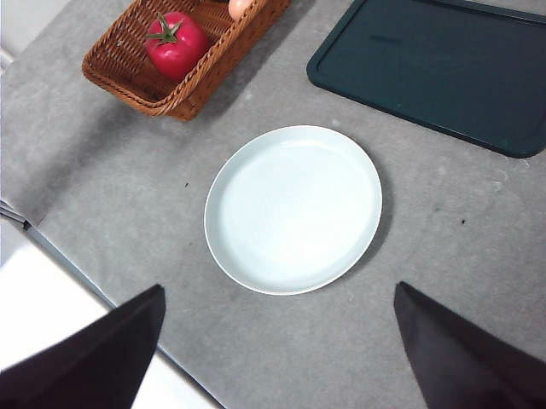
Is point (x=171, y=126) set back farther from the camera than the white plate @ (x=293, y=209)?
yes
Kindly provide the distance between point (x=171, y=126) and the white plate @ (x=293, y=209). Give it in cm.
around 21.9 centimetres
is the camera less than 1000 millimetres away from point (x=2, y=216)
yes
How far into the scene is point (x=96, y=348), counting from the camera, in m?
around 0.085 metres
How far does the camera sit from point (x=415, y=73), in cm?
around 42.1 centimetres
